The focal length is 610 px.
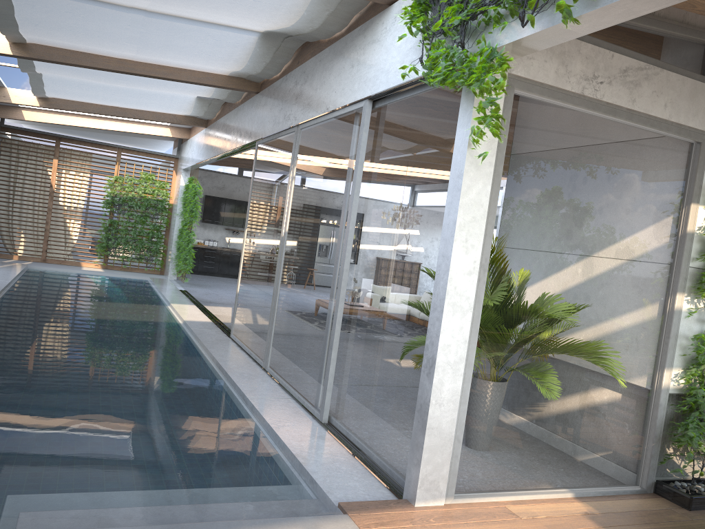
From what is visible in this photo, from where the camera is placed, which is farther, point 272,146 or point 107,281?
point 107,281

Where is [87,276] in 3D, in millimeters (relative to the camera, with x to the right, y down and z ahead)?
(-6001, 272, 13805)

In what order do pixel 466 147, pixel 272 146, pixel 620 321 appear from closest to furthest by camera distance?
pixel 466 147 < pixel 620 321 < pixel 272 146

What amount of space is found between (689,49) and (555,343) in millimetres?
2291

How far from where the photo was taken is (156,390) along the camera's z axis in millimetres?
5650

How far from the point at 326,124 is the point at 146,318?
5068mm

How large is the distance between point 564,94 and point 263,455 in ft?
10.5

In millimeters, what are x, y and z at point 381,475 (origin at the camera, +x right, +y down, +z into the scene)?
(193, 1426, 4127)

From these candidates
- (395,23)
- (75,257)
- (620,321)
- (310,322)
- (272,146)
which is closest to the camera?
(620,321)

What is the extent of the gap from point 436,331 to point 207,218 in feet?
48.8

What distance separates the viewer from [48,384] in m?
5.35

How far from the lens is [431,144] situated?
4.16 meters

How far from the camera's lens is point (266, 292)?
23.4ft

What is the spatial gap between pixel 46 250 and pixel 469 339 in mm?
13888

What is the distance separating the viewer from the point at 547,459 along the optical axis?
4115mm

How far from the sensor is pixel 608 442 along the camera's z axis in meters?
4.33

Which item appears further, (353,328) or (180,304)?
(180,304)

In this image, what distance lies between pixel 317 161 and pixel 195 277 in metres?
11.3

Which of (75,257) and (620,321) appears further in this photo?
(75,257)

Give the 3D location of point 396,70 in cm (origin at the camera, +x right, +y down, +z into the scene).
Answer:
(33, -145, 456)

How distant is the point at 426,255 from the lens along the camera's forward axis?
4.06 m

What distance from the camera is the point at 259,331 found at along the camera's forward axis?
7.18 m

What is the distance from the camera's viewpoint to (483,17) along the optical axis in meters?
3.44
